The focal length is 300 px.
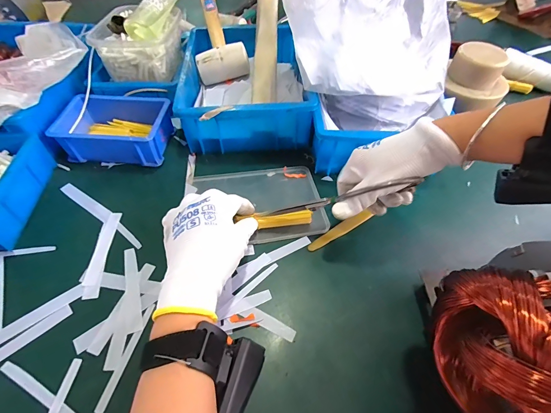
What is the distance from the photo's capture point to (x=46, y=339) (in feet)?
0.966

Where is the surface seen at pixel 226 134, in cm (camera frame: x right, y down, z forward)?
(-7.2, -10.5, 44.1)

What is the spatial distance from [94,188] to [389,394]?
1.409 ft

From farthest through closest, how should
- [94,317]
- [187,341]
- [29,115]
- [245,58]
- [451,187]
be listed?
[245,58], [451,187], [29,115], [94,317], [187,341]

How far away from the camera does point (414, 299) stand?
34.5cm

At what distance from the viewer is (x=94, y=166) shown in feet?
1.435

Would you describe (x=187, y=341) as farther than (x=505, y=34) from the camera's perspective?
No

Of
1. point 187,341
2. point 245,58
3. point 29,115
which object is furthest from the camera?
point 245,58

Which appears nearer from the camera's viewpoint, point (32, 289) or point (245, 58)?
point (32, 289)

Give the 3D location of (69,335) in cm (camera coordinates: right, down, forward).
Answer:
(-20.2, 12.7, 29.6)

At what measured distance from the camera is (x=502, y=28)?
0.839 m

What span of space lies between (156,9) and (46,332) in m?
0.472

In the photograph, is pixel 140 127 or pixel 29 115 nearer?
pixel 29 115

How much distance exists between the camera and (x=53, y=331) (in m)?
0.299

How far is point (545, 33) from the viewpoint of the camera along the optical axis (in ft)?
2.662

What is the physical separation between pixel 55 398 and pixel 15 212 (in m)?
0.219

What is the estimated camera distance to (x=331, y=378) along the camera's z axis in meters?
0.296

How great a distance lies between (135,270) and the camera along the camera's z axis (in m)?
0.338

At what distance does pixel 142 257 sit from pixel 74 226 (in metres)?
0.104

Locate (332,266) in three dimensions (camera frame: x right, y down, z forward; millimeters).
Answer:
(69, 73, 366)

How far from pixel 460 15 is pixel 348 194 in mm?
884

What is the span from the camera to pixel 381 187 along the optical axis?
0.293 m

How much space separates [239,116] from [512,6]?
0.934 meters
